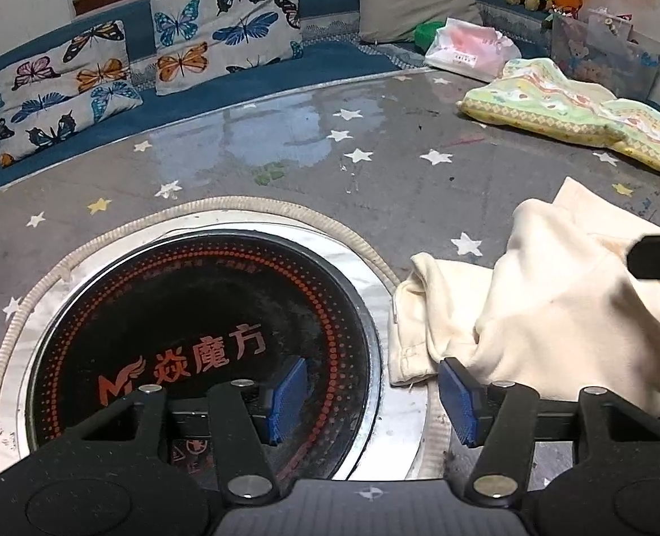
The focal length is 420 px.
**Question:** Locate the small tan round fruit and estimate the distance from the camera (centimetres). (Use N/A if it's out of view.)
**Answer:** N/A

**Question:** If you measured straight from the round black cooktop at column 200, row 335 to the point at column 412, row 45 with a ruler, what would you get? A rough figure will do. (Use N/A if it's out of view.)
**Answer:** Roughly 174 centimetres

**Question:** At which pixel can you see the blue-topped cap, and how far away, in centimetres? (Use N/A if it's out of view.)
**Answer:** N/A

